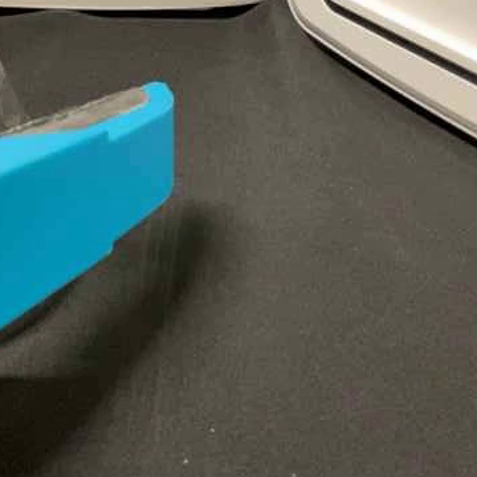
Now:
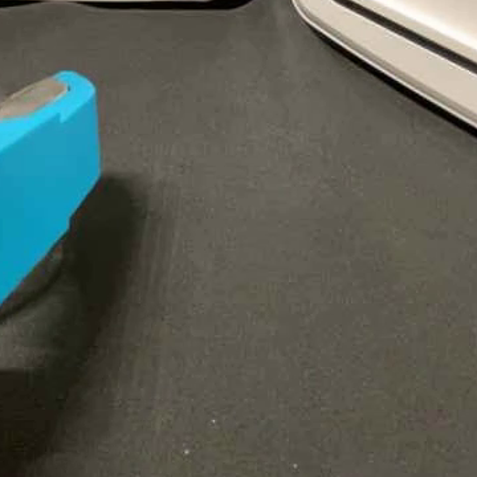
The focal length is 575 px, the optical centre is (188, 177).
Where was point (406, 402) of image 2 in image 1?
[404, 411]
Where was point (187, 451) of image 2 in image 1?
[186, 460]
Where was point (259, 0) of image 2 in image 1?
[258, 9]
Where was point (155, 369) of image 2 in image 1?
[155, 378]
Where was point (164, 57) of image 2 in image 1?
[165, 66]
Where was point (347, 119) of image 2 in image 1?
[346, 129]
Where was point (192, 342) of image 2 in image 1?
[192, 352]
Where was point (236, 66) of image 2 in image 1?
[236, 76]
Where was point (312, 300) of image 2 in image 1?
[310, 309]
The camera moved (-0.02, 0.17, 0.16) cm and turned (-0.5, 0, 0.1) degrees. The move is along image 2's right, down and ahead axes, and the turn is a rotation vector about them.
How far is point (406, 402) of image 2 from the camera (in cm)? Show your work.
Match in image 1: (404, 411)
Lens distortion: small
Corrected for the turn = (404, 411) rotated by (0.5, 0, -0.1) degrees = (404, 405)
Parallax in y = 405 - 402 = 3 px, too small to triangulate
Depth ≈ 16.7 cm
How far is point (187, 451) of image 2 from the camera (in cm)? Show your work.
Match in image 1: (186, 460)
Lens distortion: small
Corrected for the turn = (186, 460) rotated by (0.5, 0, -0.1) degrees = (186, 454)
Parallax in y = 454 - 451 = 3 px, too small to triangulate
Depth ≈ 15.0 cm
